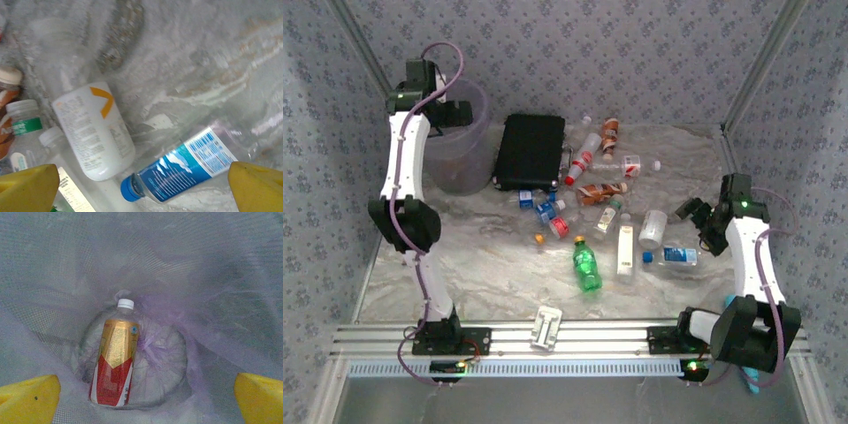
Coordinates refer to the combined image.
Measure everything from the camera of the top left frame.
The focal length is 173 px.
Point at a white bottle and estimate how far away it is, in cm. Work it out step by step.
Location: (95, 132)
Edges: (53, 108), (106, 84)
Apparent size = √((106 - 53)² + (108 - 84)²) = 58 px
True size ≈ 6.3 cm
Depth = focal length · true size / apparent size = 173 · 6.3 / 58 = 18.8 cm
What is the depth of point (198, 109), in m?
0.196
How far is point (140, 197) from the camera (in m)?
0.210
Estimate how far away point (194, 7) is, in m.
0.171
